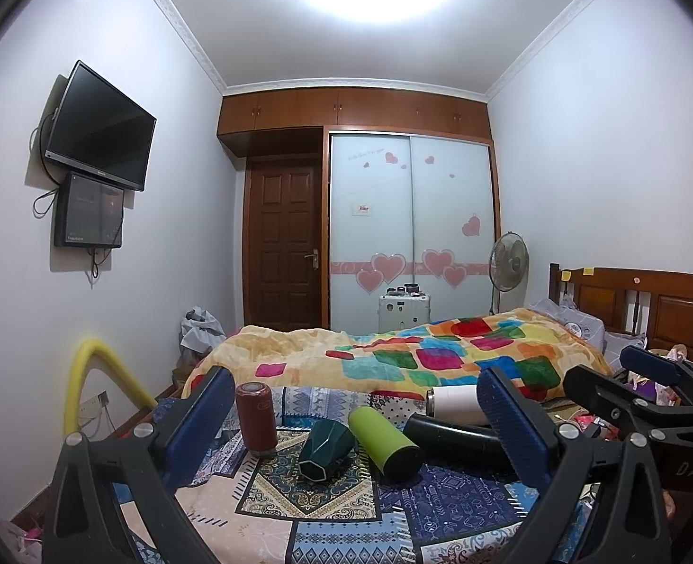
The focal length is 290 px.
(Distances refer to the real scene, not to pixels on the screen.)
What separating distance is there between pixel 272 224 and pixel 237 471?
9.073 feet

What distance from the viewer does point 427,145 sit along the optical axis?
228.3 centimetres

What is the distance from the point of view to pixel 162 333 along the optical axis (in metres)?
1.538

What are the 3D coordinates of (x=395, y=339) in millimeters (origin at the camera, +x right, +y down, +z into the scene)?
(194, 227, 1130)

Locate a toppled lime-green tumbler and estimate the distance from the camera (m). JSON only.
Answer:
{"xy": [384, 442], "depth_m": 0.370}

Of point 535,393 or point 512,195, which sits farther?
point 512,195

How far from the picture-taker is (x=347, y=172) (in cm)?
231.4

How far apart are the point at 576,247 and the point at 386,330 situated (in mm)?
1383

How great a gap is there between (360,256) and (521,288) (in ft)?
4.360

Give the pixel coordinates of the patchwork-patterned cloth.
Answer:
(356, 539)

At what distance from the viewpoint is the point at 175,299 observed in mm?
1729

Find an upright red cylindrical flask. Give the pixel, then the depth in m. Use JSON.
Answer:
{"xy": [256, 418], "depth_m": 0.396}

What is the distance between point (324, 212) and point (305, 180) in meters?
0.811

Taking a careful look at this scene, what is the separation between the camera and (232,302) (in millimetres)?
2878

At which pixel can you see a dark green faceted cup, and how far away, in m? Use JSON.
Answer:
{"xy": [325, 449], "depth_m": 0.361}

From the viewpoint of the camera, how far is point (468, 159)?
89.91 inches

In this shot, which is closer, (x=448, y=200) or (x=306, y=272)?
(x=448, y=200)

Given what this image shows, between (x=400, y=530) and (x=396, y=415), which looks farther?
(x=396, y=415)

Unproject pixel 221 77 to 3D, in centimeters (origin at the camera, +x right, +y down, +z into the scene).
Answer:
(-113.3, -182.0, 194.8)

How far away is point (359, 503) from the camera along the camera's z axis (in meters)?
0.301

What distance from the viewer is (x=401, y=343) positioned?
1065 mm
